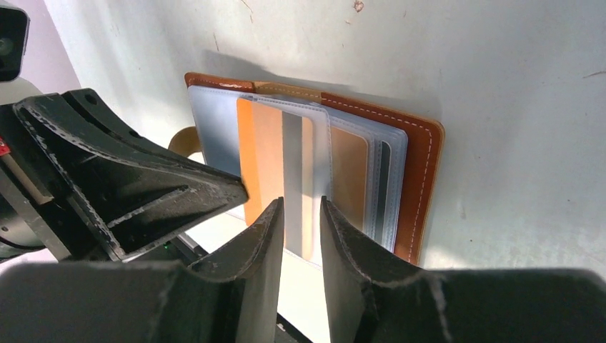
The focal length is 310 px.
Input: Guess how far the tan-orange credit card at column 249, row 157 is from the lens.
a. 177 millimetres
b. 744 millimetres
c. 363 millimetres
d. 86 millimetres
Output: a.
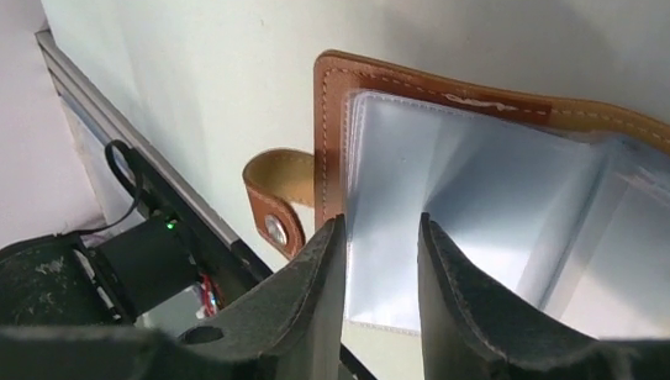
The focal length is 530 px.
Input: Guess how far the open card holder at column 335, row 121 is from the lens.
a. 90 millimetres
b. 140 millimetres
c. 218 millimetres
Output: b.
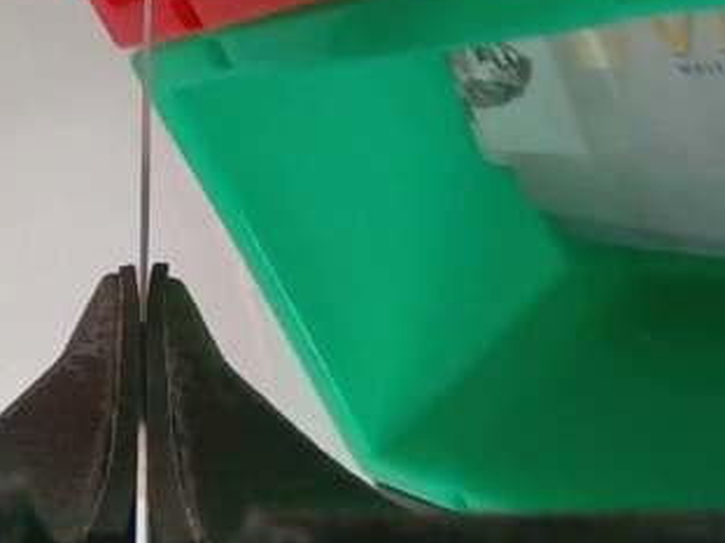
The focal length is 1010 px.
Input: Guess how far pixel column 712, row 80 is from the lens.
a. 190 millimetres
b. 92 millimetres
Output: a.
